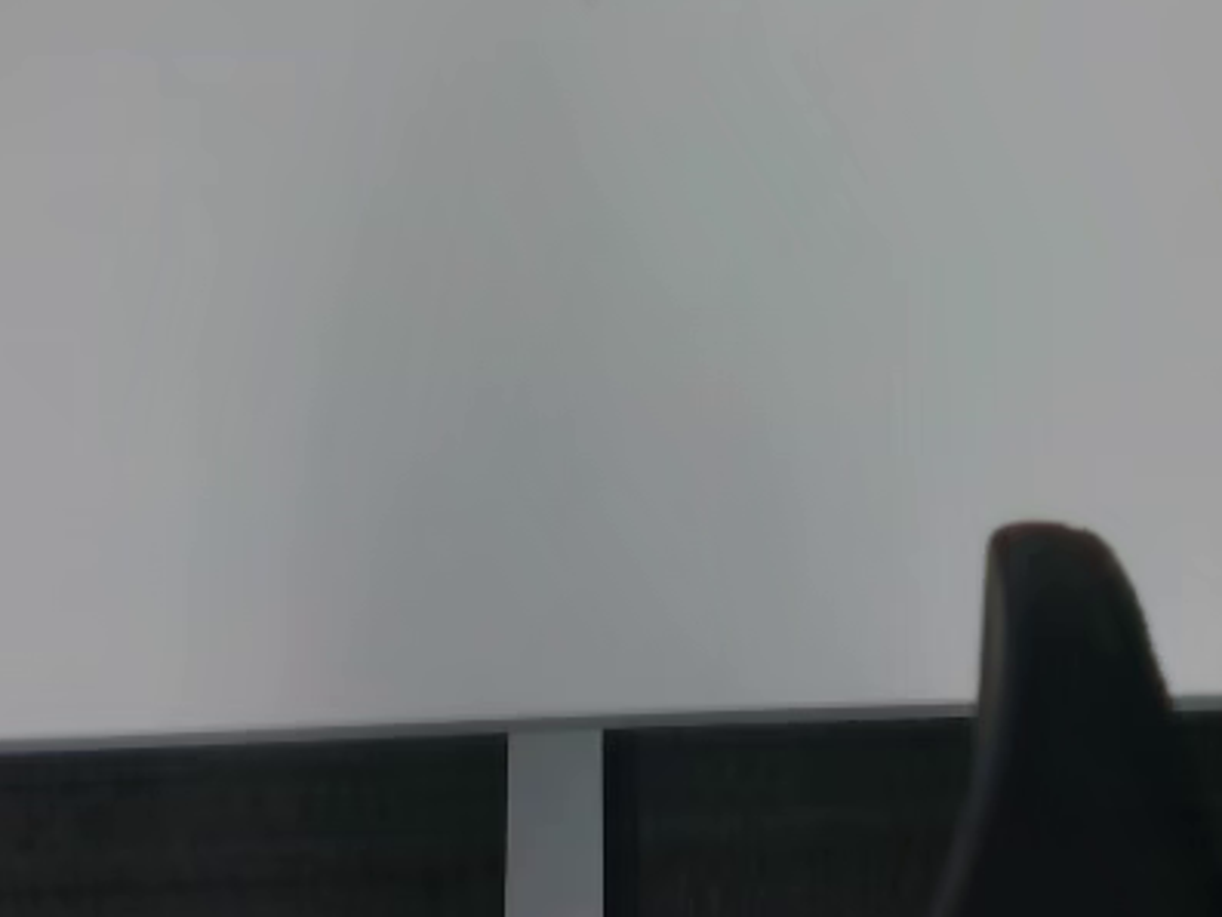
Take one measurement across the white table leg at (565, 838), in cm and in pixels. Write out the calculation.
True span ≈ 6.0 cm
Opposite edges: (509, 838), (601, 838)
Apparent span = 601 - 509 = 92 px
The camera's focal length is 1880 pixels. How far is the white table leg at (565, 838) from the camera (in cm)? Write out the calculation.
Depth = focal length · true span / apparent span = 1880 · 6.0 / 92 = 122.6 cm
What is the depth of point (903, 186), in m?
0.552
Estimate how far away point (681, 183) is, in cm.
55.7
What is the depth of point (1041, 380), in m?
0.525
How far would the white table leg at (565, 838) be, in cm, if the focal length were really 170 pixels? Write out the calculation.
Depth = focal length · true span / apparent span = 170 · 6.0 / 92 = 11.1 cm
